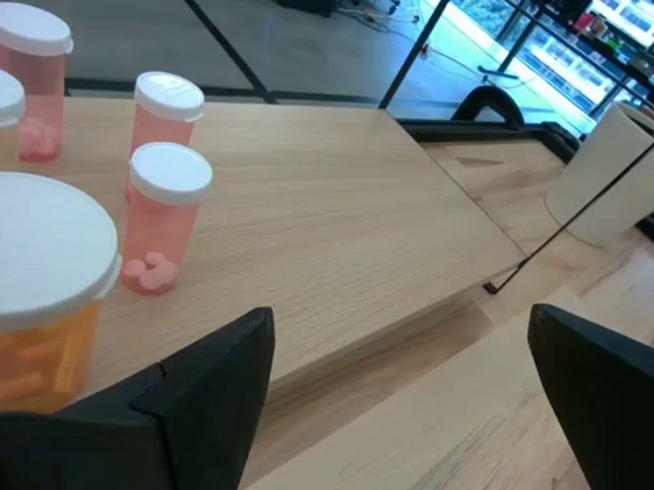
1. For a viewer looking at a mirror reflection of this photo, which item sits on the right-hand side, the pink-filled bottle @ <170, 170> or the white-capped orange bottle @ <19, 244>?
the white-capped orange bottle
2. Suppose a light puff of air blows the pink-filled bottle @ <170, 170> slightly toward the camera's right. Do the pink-filled bottle @ <170, 170> and the white-capped orange bottle @ <19, 244> end up closer together or further apart?
further apart
